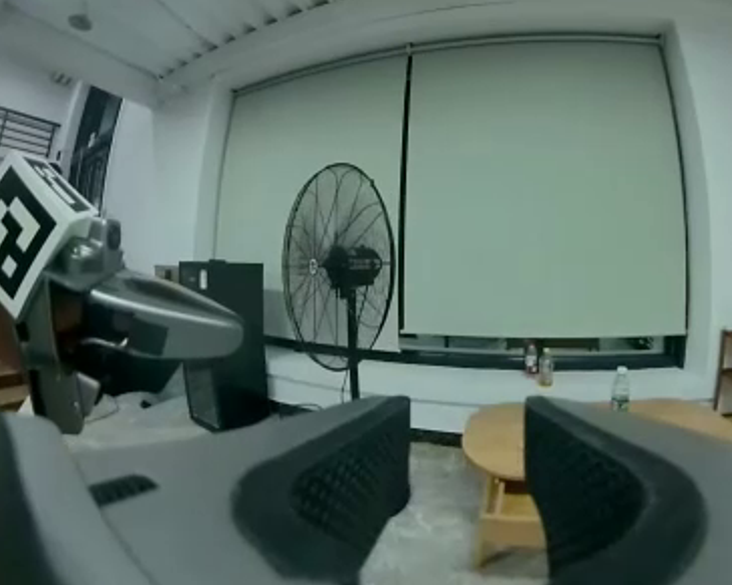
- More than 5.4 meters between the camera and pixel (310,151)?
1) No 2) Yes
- 1
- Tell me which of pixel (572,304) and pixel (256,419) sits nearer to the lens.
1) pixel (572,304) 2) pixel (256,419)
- 1
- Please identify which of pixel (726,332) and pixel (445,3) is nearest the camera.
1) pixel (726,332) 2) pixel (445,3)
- 1
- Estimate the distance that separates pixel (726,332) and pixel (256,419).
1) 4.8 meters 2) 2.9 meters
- 2
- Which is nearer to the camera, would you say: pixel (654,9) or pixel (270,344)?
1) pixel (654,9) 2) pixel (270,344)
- 1
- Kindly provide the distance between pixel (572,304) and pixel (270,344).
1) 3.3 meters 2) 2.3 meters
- 2
